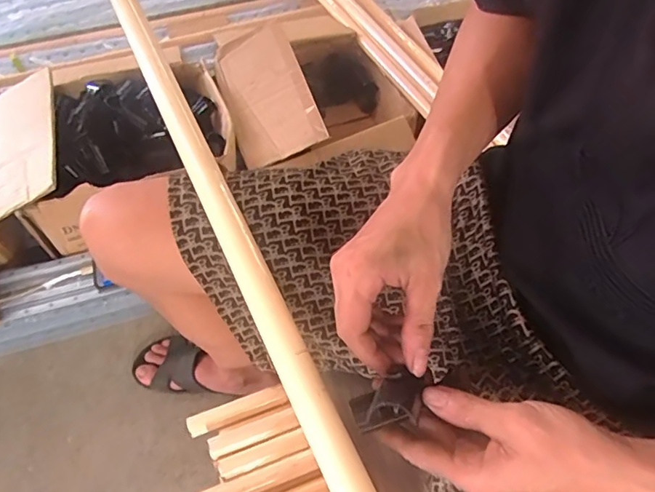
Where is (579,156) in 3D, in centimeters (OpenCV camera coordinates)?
(16.1, -5.7, 32.8)

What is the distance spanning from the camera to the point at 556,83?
0.327 meters

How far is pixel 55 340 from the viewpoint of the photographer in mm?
890

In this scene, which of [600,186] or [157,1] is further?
[157,1]

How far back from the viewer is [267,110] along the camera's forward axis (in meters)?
0.871

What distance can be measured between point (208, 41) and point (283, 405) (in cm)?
76.1

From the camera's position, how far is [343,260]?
34.8 cm

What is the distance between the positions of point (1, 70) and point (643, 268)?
1.210 metres

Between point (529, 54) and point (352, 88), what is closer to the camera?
point (529, 54)

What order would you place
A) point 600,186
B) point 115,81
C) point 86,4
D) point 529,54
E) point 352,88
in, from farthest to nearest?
point 86,4, point 352,88, point 115,81, point 529,54, point 600,186

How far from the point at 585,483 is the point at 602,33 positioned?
0.821 ft

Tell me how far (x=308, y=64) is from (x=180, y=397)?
2.211 ft

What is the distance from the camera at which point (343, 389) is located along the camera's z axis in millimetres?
573

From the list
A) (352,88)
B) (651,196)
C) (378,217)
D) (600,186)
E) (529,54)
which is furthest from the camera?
(352,88)

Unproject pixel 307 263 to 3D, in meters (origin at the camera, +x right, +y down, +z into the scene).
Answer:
(-0.018, 0.016, 0.456)

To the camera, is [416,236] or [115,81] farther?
[115,81]

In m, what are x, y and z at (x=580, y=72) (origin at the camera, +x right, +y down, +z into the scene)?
(0.148, -0.101, 0.300)

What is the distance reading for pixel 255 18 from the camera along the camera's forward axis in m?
1.163

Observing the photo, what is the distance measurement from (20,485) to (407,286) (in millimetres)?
776

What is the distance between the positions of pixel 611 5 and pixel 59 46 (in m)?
1.159

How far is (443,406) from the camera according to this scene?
344 mm

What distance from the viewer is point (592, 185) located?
0.324 meters

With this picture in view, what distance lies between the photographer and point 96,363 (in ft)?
2.900
